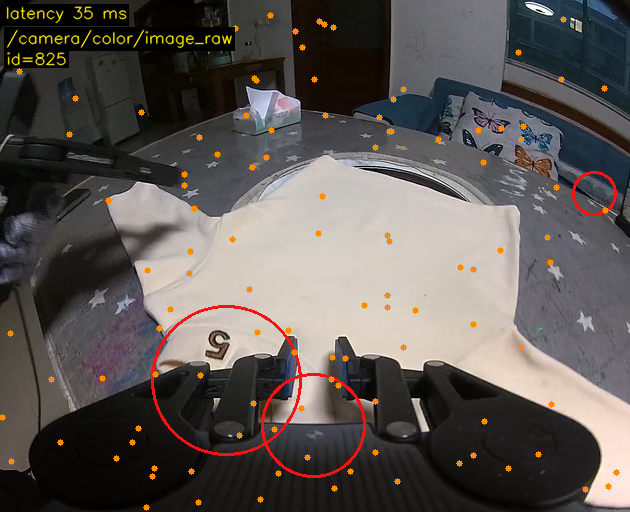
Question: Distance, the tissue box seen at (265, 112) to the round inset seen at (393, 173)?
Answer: 29.6 cm

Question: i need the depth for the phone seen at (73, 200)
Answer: 38.0 cm

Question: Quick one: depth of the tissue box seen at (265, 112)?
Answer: 50.8 cm

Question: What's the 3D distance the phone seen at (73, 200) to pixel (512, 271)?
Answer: 64.5 cm

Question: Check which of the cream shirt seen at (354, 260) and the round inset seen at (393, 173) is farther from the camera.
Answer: The round inset

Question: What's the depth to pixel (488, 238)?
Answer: 26.5 cm

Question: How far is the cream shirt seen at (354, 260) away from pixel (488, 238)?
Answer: 14.8 cm

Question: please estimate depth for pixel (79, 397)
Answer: 15.2 cm

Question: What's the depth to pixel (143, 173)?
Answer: 17.2 cm

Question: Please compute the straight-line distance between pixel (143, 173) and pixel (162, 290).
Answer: 9.9 cm

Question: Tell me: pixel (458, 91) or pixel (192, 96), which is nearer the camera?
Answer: Pixel (458, 91)

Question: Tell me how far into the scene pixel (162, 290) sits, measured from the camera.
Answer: 22.4 cm

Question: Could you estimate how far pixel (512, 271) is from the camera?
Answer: 22.3 cm

